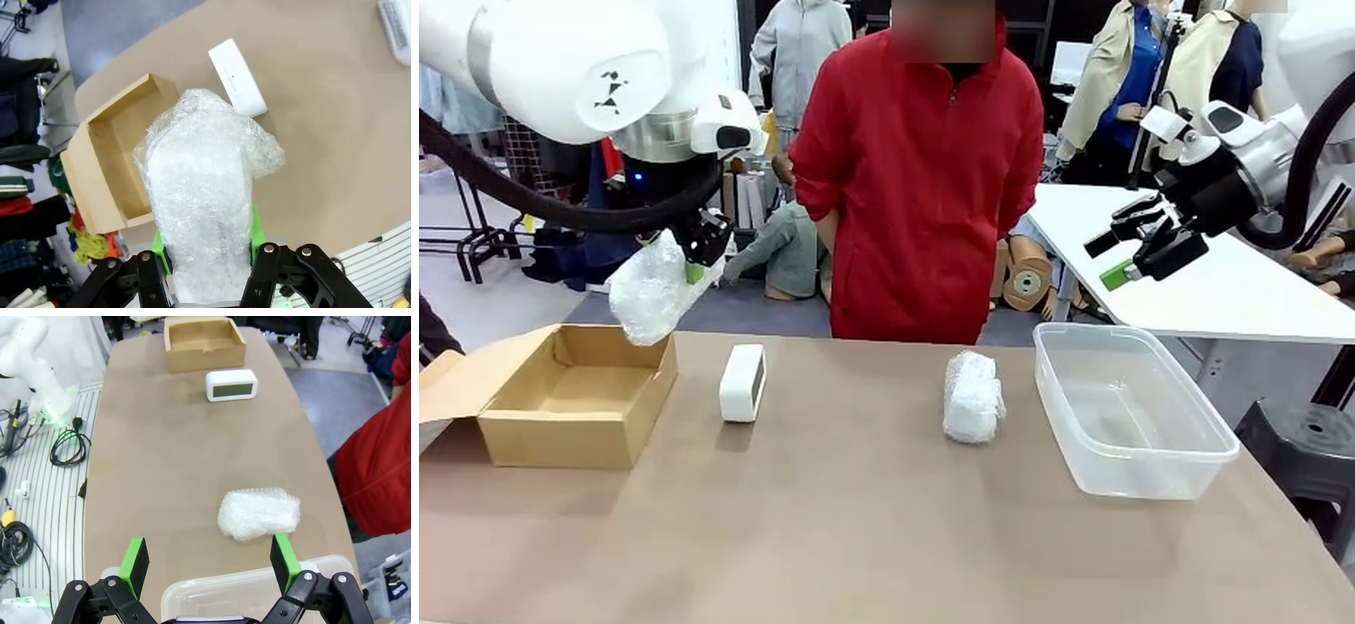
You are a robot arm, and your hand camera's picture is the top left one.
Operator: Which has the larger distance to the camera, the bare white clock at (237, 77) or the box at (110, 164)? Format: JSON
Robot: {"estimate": "box"}
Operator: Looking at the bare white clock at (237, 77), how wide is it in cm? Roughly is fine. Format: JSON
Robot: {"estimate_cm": 5}
